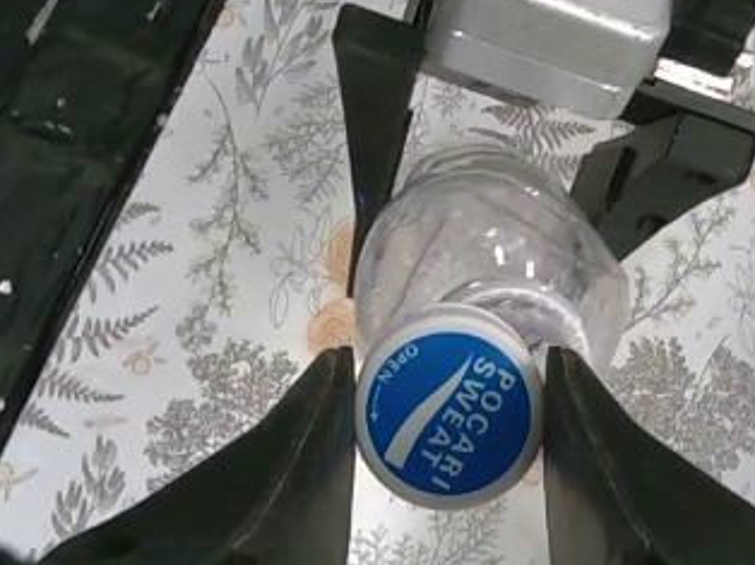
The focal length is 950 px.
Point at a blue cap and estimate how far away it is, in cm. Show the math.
Pixel: (448, 395)
Edge pixels: (449, 306), (449, 508)
Size in pixels = 508 - 306 = 202 px
Actual size ≈ 3.0 cm
Depth = focal length * actual size / size in pixels = 950 * 3.0 / 202 = 14.1 cm
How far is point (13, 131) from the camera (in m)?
0.436
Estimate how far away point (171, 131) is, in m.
0.452
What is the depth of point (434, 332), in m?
0.137
